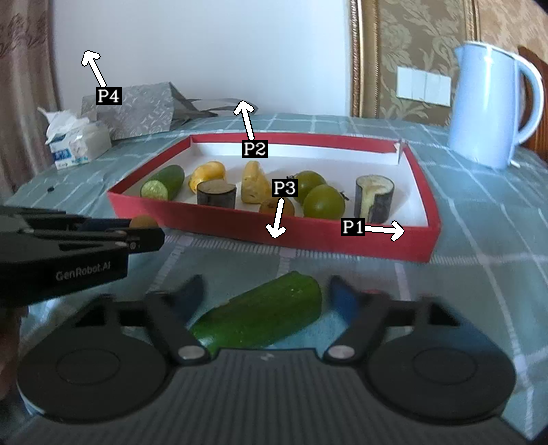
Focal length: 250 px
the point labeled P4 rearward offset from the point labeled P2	11.0 centimetres
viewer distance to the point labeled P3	19.7 centimetres
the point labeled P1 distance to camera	16.1 centimetres
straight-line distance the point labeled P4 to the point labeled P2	81.2 centimetres
